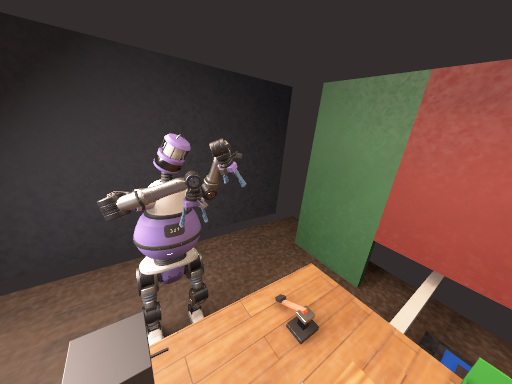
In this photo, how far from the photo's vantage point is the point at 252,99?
2.807m

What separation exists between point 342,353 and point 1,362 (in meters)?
2.227

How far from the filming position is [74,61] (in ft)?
5.612

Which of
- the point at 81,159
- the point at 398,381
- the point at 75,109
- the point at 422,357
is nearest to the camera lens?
the point at 398,381

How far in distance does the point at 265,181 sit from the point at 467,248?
100.57 inches

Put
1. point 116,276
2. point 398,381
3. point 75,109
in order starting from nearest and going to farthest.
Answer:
point 398,381 → point 75,109 → point 116,276

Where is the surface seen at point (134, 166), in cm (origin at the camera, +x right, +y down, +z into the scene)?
(-141.7, -29.7, 223.5)

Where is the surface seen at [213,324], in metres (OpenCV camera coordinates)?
(-0.208, 0.648, 0.937)

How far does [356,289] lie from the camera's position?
2.201 m

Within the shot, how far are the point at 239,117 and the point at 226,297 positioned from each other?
231.2 cm

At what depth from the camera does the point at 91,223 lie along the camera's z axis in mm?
2177

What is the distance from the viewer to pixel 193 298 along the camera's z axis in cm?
150.1

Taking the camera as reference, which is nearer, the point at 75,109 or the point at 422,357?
the point at 422,357

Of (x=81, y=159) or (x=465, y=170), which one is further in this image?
(x=81, y=159)

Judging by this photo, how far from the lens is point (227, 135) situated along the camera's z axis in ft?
9.081

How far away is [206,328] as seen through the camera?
916mm

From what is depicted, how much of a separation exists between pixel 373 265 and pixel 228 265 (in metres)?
1.972

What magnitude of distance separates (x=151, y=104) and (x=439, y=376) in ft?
9.629

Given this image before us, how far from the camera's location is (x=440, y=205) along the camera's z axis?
1537 millimetres

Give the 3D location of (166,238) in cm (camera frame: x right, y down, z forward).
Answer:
(-53.5, 27.8, 114.6)

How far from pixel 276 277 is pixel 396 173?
165.8cm

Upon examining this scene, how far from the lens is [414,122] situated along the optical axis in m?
1.605

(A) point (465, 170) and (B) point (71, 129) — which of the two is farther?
(B) point (71, 129)
